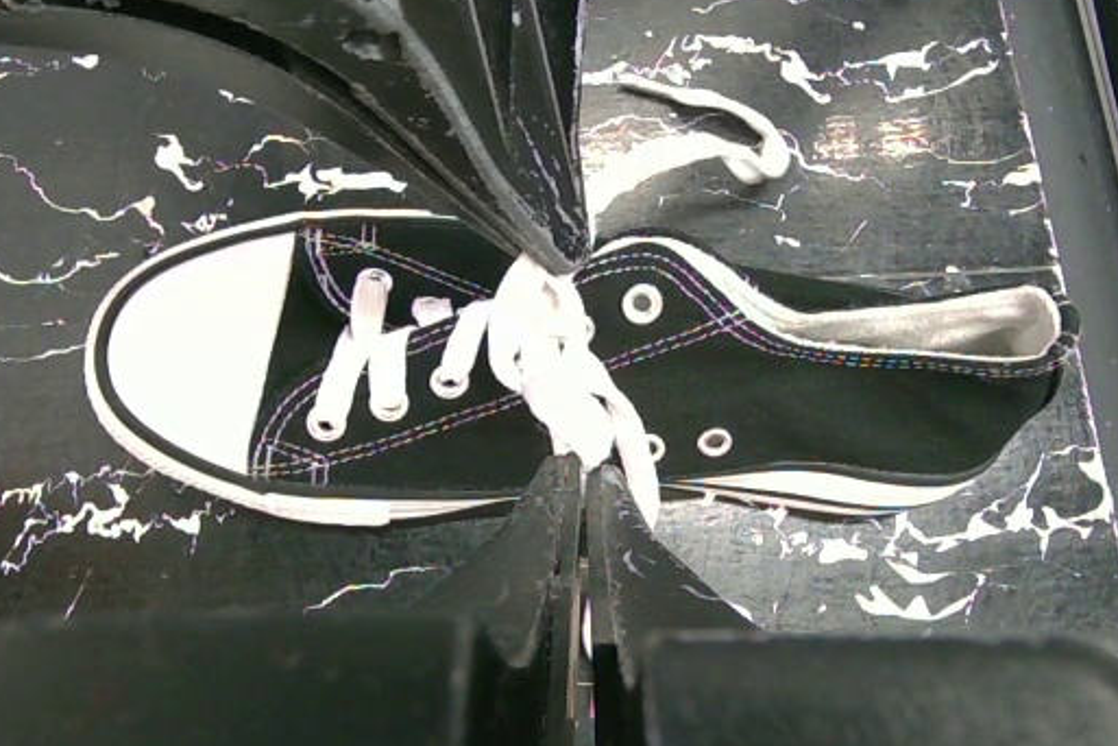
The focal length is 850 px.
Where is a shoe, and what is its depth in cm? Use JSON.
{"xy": [282, 363], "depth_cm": 21.7}
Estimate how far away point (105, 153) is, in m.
0.273
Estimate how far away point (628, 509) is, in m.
0.118
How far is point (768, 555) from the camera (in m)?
0.254
